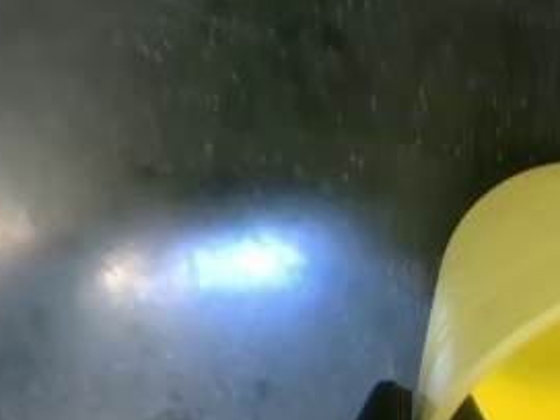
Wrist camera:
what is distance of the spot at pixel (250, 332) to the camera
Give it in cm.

16.1

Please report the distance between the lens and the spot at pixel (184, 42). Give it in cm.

14.2

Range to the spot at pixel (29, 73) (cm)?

14.1

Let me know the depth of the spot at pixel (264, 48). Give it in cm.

14.3

